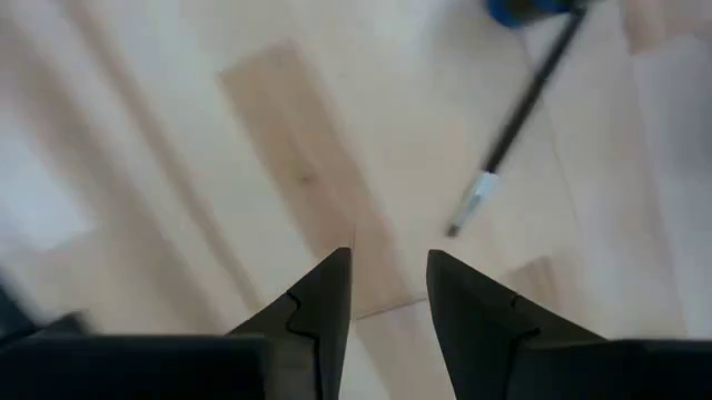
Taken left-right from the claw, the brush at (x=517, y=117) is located 66 mm to the right.
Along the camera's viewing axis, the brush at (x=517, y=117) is 172 mm out.
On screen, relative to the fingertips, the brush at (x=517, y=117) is higher.
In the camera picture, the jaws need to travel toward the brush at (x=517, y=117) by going up.
